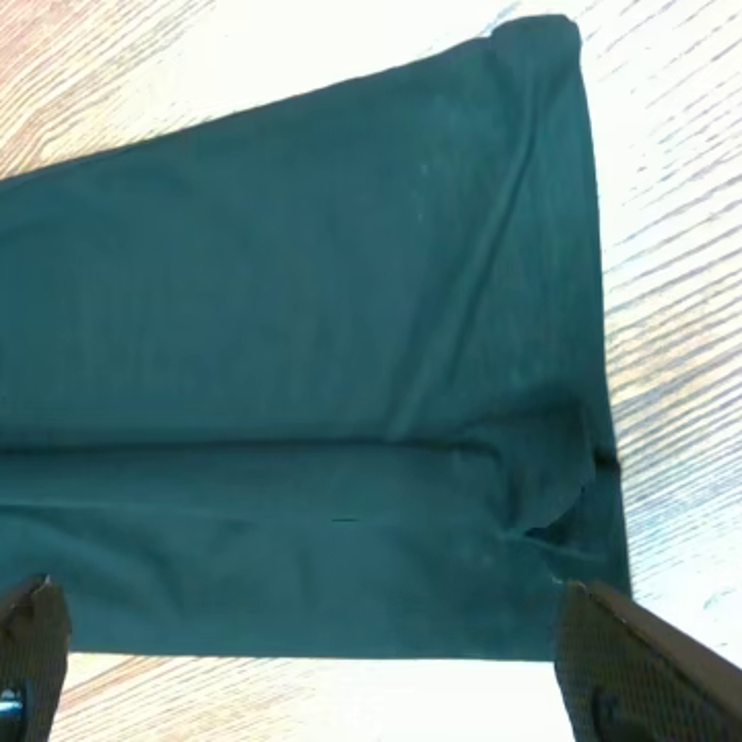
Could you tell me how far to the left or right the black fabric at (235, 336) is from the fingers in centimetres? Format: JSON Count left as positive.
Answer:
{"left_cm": 4.0}
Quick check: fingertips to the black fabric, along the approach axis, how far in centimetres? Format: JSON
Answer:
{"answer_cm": 25.6}
